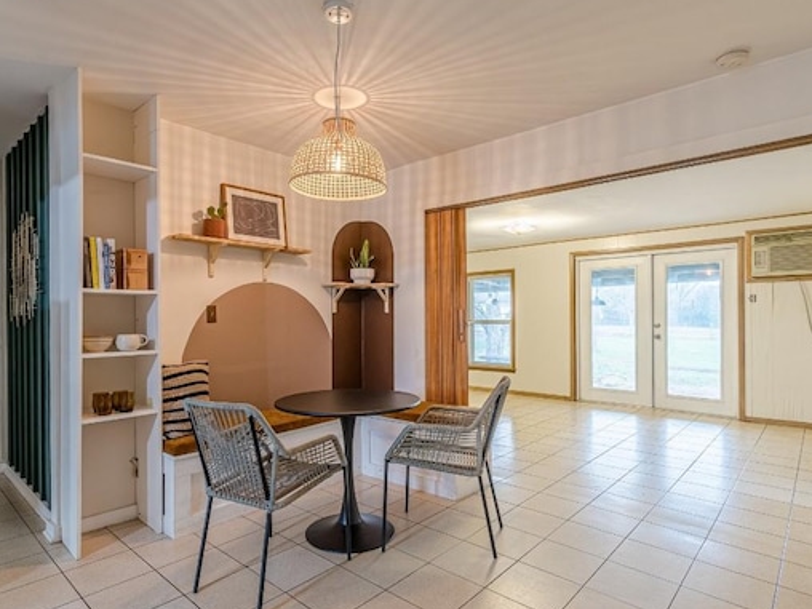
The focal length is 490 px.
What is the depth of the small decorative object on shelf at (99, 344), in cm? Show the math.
Opposite edges: (82, 344), (112, 343)
Physical size: about 15.9 cm
Apparent size = sqrt((112 - 82)^2 + (344 - 343)^2) = 30 px
Distance from the camera = focal length * physical size / apparent size = 490 * 15.9 / 30 = 259.7 cm
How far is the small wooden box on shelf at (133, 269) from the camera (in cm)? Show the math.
Opposite edges: (133, 248), (133, 290)
Physical size: about 23.0 cm
Apparent size = 290 - 248 = 42 px
Distance from the camera = focal length * physical size / apparent size = 490 * 23.0 / 42 = 268.3 cm
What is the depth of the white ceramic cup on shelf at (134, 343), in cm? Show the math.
Opposite edges: (114, 341), (149, 341)
Physical size: about 18.9 cm
Apparent size = 149 - 114 = 35 px
Distance from the camera = focal length * physical size / apparent size = 490 * 18.9 / 35 = 264.6 cm
